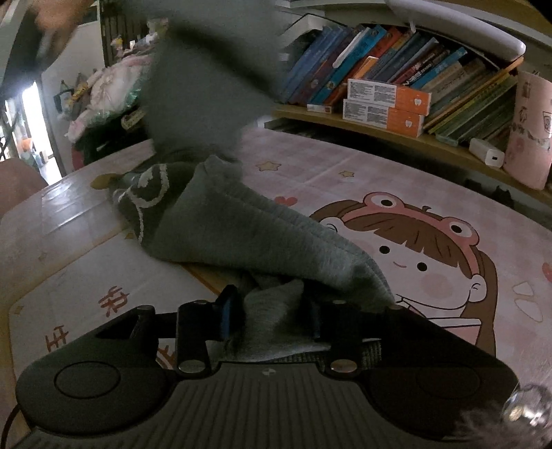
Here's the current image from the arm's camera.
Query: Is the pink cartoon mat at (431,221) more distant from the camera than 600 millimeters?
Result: nope
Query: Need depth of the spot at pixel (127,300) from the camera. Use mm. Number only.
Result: 172
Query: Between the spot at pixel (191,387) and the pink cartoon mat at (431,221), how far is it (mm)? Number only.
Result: 267
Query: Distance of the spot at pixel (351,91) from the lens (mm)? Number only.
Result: 379
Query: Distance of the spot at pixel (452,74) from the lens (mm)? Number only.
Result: 283
